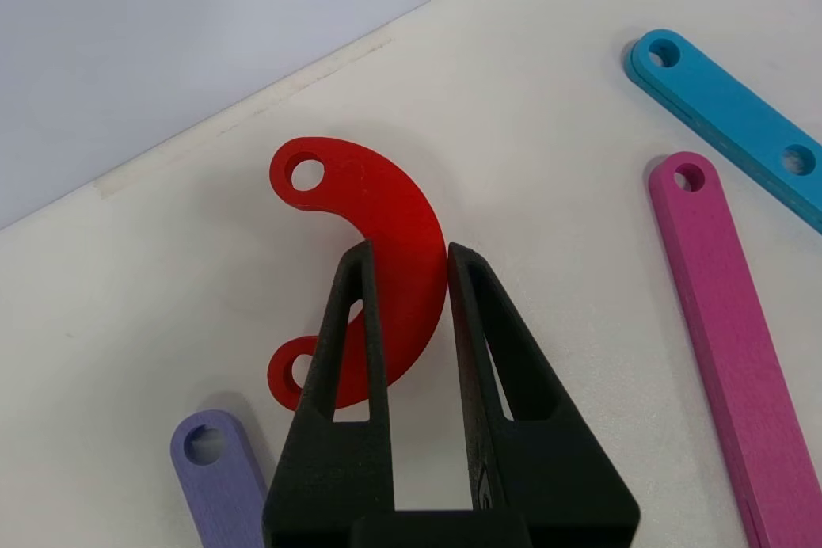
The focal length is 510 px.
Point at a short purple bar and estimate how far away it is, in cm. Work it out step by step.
Pixel: (221, 484)
Opposite edges: (185, 500), (262, 473)
Size in pixels = √((262 - 185)² + (500 - 473)²) = 82 px
Physical size ≈ 2.0 cm
Distance from the camera = focal length × physical size / size in pixels = 510 × 2.0 / 82 = 12.4 cm
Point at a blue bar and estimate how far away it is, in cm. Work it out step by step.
Pixel: (751, 135)
Opposite edges: (750, 176), (793, 123)
Size in pixels = √((793 - 750)² + (176 - 123)²) = 68 px
Physical size ≈ 2.0 cm
Distance from the camera = focal length × physical size / size in pixels = 510 × 2.0 / 68 = 15.0 cm
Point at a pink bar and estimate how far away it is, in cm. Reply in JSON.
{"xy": [732, 348], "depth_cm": 13.8}
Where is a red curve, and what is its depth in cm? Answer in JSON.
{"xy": [395, 260], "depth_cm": 12.7}
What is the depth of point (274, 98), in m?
0.160
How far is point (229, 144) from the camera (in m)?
0.157
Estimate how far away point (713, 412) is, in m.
0.139
